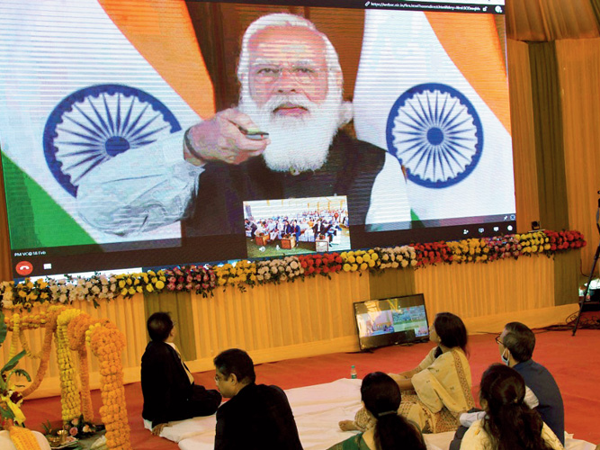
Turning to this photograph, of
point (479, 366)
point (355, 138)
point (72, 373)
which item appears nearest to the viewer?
point (72, 373)

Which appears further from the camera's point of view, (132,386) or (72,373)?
(132,386)

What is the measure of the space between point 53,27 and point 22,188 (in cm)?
157

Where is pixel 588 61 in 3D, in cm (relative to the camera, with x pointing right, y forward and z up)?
(421, 956, 238)

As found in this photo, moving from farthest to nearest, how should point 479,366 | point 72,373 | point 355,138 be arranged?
point 355,138
point 479,366
point 72,373

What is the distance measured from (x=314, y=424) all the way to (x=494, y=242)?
4.21 meters

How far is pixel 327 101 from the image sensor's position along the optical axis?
735 cm

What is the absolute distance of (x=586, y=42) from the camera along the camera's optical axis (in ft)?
31.3

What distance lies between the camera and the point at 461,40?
26.5ft

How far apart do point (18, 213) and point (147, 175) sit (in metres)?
1.27

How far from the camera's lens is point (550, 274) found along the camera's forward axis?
27.3 feet

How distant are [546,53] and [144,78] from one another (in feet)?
19.4

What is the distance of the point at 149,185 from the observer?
665 cm

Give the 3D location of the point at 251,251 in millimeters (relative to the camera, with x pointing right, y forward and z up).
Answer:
(-516, 6988, -282)

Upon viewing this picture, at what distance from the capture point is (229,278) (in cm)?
668

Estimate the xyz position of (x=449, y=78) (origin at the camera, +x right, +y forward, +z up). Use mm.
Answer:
(1821, 8005, 1782)

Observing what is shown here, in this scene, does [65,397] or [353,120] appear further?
[353,120]

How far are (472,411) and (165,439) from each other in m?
2.22

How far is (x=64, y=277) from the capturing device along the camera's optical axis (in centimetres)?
624

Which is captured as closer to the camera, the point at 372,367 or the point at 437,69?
the point at 372,367

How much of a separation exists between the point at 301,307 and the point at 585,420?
335 centimetres

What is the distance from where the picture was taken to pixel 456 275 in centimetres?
778

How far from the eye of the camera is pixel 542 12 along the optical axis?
920cm
